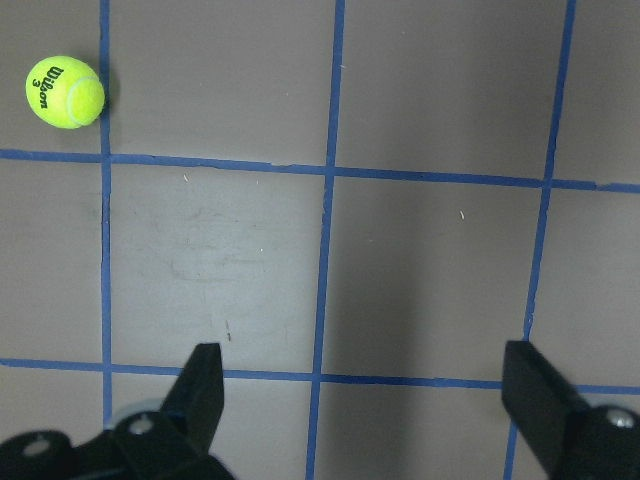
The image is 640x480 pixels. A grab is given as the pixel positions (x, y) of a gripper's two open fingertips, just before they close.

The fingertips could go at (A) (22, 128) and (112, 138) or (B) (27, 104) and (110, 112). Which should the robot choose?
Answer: B

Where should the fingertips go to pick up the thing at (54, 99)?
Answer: [[59, 137], [79, 48]]

